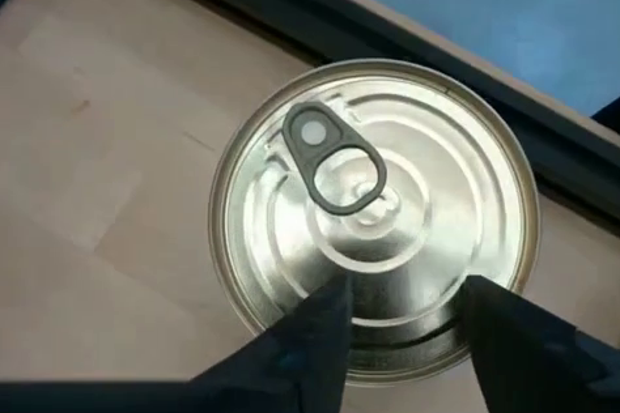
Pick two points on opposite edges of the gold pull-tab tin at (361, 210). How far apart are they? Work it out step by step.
Real span ≈ 8.4 cm
Opposite edges: (231, 141), (517, 292)
Span in the image = √((517 − 231)² + (292 − 141)²) = 323 px
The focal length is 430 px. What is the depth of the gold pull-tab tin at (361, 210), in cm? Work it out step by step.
Distance = focal length × real span ÷ span in the image = 430 × 8.4 ÷ 323 = 11.2 cm
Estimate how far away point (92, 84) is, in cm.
15.1
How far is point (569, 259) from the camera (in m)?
0.15
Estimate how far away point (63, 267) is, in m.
0.14
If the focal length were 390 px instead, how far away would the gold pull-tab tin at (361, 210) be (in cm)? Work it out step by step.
Distance = focal length × real span ÷ span in the image = 390 × 8.4 ÷ 323 = 10.1 cm
